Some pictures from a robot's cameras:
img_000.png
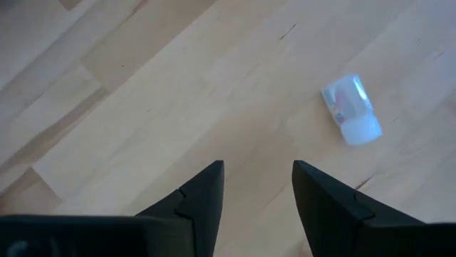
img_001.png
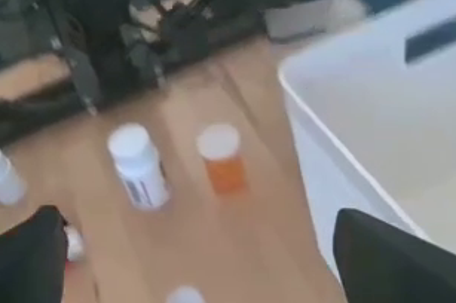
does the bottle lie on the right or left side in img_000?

right

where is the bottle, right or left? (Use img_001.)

left

